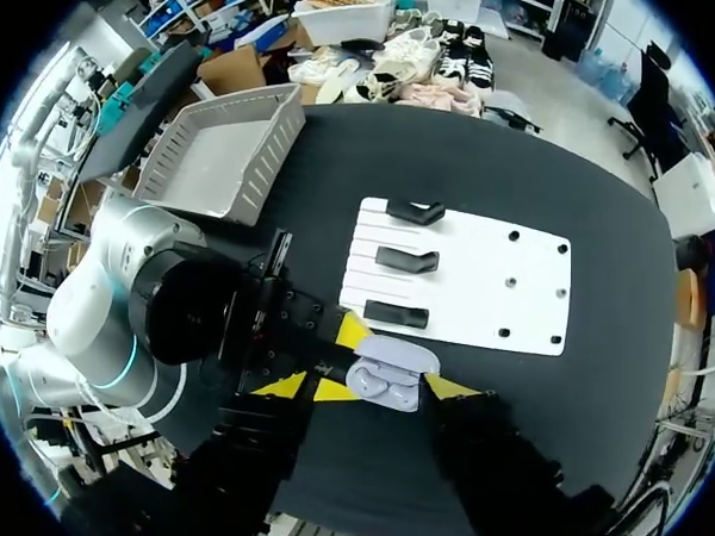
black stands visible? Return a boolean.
true
